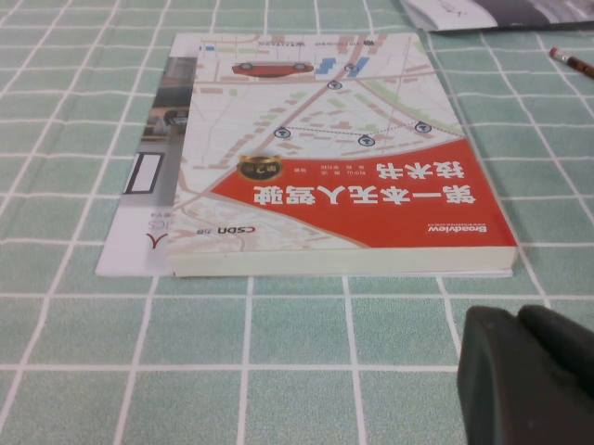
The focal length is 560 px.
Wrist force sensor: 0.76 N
Q1. The surface at (x=207, y=313) further away than the surface at (x=109, y=188)?
A1. Nope.

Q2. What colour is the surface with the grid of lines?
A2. It is a pale green with whitish lines.

Q3. Could you work out the distance between the red map book at (x=325, y=158) and the surface at (x=171, y=147)?
A3. 110 millimetres.

Q4. Of the surface at (x=465, y=74) and the red map book at (x=325, y=158), which lies nearer to the camera?
A4. The red map book at (x=325, y=158).

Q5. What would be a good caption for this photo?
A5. A book with a map on its cover, resting on a grid-patterned surface.

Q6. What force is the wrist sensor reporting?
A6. The wrist sensor is reporting 0.76 N.

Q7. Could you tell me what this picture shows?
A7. A thick book with a red and white map-patterned cover and Chinese writing lies upside down to the camera on top of a flat printed item, on a pale green surface with a grid of lines, with a dark gripper at the lower right.

Q8. Are the camera and the surface at (x=199, y=389) separated by more than 600 millimetres?
A8. Nope.

